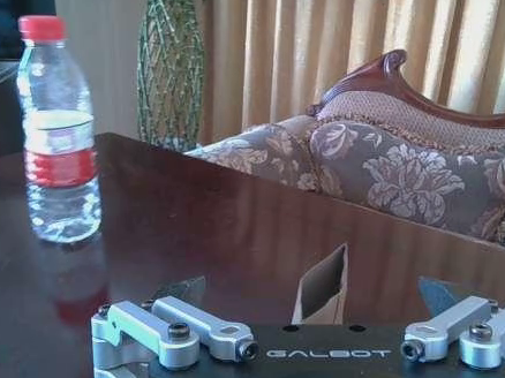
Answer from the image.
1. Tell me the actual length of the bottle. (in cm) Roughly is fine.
21
